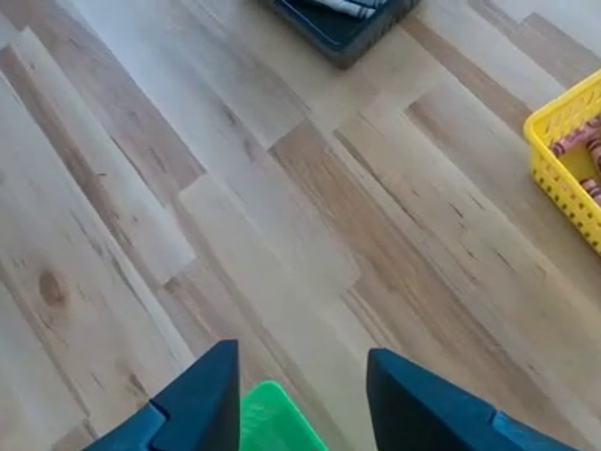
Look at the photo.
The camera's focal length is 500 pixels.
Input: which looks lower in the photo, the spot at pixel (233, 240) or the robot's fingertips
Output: The robot's fingertips are lower in the photo.
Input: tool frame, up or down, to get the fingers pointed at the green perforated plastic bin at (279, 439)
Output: The gripper should go down.
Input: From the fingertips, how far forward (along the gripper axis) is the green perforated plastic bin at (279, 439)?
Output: 18 centimeters from the fingertips.
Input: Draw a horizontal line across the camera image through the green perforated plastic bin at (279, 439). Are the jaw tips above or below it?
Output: The jaw tips appear above the green perforated plastic bin at (279, 439) in the camera image.
